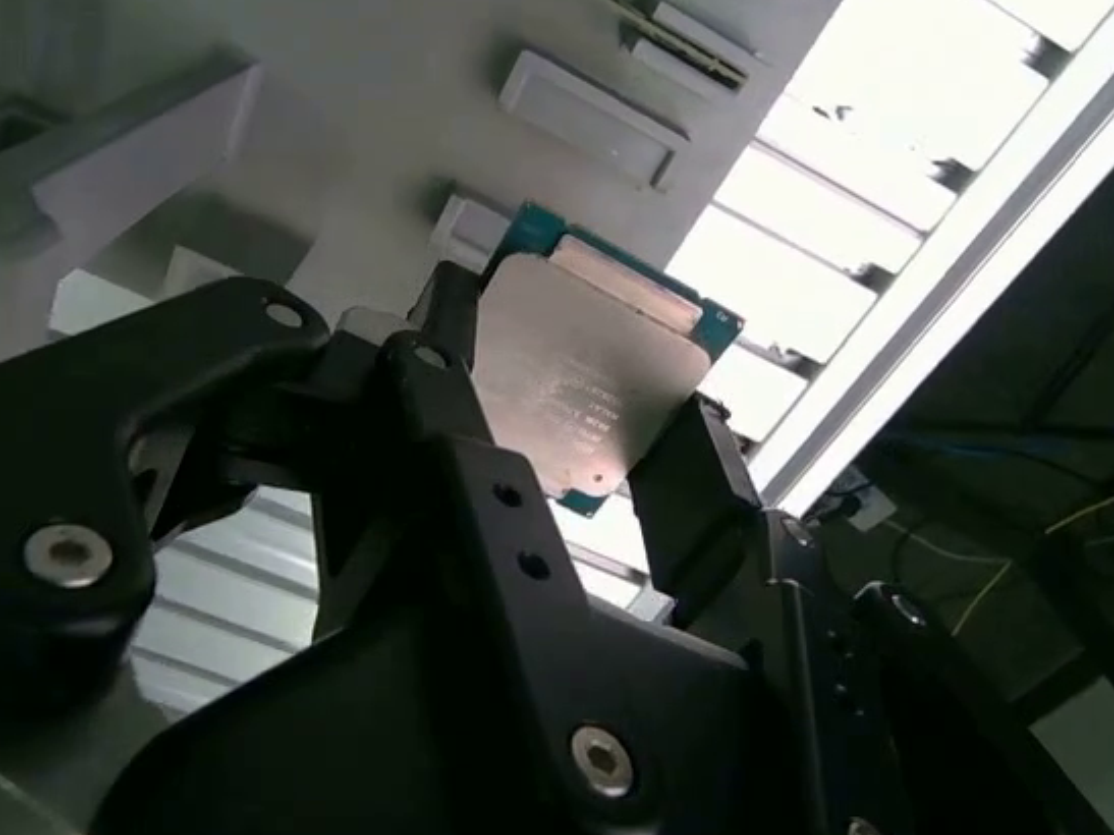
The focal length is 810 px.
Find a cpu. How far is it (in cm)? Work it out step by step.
Position in the image: (587, 359)
Edges: (477, 306), (667, 421)
Apparent size = sqrt((667 - 477)^2 + (421 - 306)^2) = 222 px
Real size: about 4.1 cm
Depth = focal length * real size / apparent size = 810 * 4.1 / 222 = 15.0 cm
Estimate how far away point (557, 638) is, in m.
0.070
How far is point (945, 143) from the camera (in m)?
0.254
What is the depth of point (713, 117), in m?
0.244
